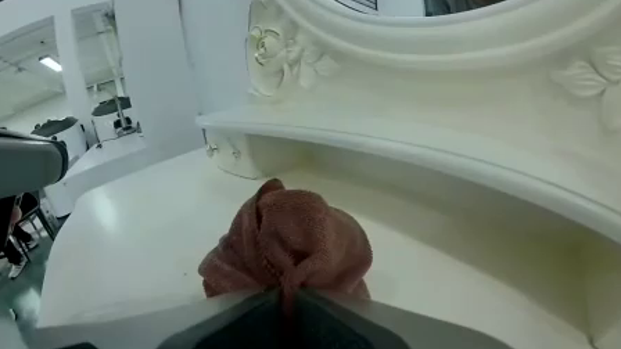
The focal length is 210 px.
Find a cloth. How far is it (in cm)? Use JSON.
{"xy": [289, 241], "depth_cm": 10.7}
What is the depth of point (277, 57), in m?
0.309
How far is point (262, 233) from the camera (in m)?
0.109
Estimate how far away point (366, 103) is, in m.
0.231
